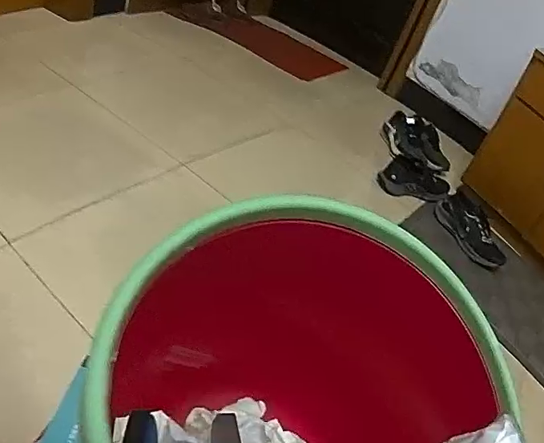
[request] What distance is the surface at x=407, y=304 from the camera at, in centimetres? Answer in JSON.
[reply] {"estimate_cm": 31.8}
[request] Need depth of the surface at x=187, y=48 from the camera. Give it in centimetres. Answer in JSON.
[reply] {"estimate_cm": 184.6}
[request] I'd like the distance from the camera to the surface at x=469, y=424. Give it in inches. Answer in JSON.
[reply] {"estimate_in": 11.0}
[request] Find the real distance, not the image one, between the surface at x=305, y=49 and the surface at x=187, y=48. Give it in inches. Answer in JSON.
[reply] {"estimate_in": 26.6}
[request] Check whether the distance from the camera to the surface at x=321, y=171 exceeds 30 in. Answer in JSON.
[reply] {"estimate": true}
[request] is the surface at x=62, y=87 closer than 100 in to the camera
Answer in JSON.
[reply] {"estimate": true}
